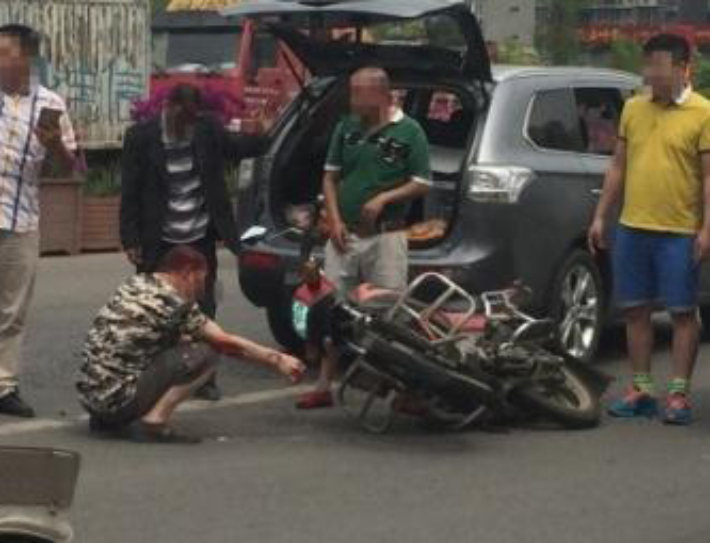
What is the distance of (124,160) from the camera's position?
393 inches

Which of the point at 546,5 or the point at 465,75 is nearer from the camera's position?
the point at 465,75

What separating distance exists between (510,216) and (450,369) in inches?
59.5

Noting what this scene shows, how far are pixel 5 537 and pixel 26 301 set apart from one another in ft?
17.8

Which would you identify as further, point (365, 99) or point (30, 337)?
point (30, 337)

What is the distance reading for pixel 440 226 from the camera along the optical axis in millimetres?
10293

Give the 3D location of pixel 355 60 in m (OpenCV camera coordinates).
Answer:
(0.00, -1.12, 10.64)

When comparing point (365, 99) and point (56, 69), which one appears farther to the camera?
point (56, 69)

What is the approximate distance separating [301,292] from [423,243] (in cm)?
80

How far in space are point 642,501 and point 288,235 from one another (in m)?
3.33

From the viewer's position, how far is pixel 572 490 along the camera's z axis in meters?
8.18

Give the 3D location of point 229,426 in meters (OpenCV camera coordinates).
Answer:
(-0.59, 0.73, 9.44)

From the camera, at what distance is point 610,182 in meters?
10.0

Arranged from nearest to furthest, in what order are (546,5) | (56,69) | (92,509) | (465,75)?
1. (92,509)
2. (465,75)
3. (56,69)
4. (546,5)

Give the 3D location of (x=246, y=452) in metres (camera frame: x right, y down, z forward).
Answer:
(-0.48, 0.80, 8.78)

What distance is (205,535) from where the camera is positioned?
7171mm

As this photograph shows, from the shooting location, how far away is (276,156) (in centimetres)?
1088

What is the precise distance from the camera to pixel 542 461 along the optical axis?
8.82 m

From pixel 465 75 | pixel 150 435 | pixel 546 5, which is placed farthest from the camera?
pixel 546 5

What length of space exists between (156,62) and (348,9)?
18719 millimetres

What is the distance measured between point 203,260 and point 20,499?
5311 millimetres

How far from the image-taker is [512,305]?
31.2 ft

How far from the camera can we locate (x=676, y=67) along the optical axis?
32.0 ft
